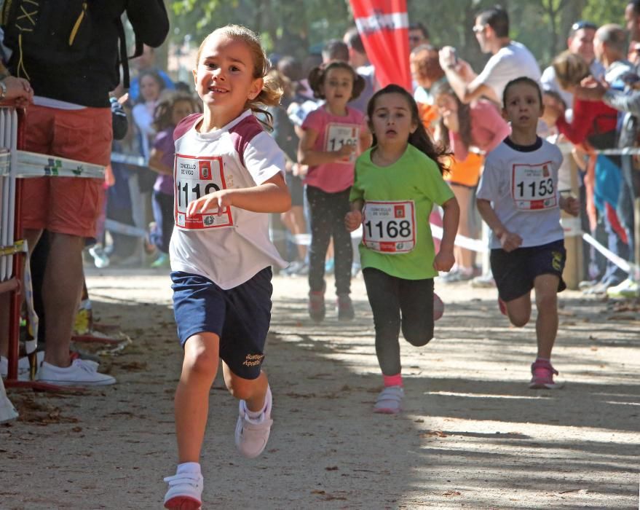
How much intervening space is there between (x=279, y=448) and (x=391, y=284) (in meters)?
2.44

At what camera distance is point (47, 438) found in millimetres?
9737

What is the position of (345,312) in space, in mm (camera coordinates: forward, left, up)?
(18404, -198, -445)

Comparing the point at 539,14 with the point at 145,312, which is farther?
the point at 539,14

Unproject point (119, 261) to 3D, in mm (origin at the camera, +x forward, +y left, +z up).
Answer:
(30012, 2543, -79)

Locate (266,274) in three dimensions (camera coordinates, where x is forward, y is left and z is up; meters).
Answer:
(8.48, 0.19, -0.07)

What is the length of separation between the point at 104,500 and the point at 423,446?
227 cm

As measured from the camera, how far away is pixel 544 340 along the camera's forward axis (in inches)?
506

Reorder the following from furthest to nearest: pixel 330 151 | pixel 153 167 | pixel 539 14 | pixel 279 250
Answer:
1. pixel 539 14
2. pixel 279 250
3. pixel 153 167
4. pixel 330 151

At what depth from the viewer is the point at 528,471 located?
29.4 feet

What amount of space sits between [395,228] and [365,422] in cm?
149

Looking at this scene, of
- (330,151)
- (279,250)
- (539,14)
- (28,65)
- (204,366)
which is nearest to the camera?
(204,366)

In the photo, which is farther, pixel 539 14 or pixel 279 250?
pixel 539 14

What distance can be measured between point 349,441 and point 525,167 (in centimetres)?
388

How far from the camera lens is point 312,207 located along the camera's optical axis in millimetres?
18227

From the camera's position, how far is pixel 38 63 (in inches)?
468

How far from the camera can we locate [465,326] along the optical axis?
58.1 ft

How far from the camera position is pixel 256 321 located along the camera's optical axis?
8.39m

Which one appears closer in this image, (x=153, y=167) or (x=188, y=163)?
(x=188, y=163)

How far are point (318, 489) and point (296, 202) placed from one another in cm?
1869

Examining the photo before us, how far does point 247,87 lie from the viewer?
8556mm

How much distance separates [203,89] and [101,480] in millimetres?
1442

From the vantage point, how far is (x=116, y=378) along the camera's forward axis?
500 inches
